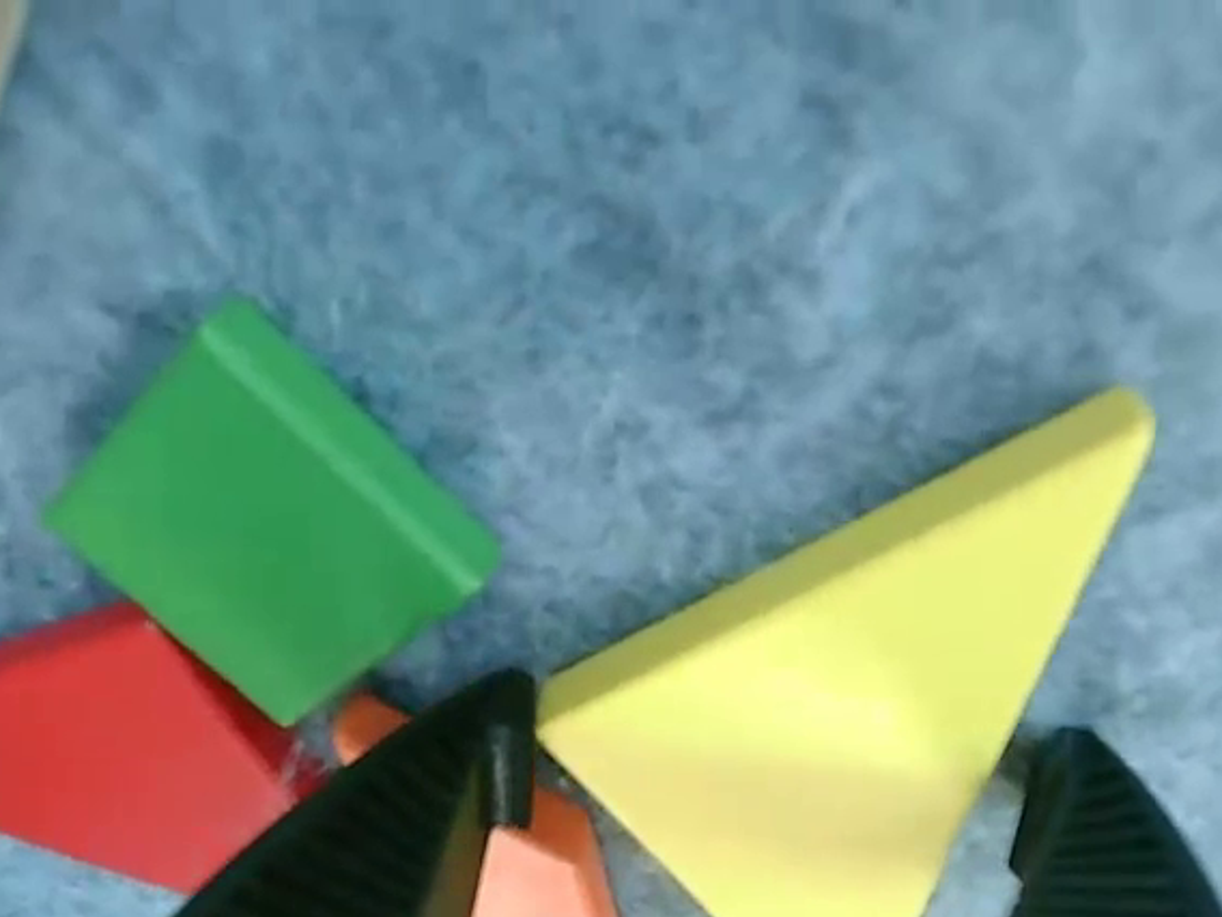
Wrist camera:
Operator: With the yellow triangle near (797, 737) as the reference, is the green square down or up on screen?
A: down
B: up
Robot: B
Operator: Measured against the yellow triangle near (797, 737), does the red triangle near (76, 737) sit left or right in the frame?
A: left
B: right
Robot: A
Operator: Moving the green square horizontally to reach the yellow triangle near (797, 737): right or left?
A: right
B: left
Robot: A
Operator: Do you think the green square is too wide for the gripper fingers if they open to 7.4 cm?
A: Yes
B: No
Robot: B
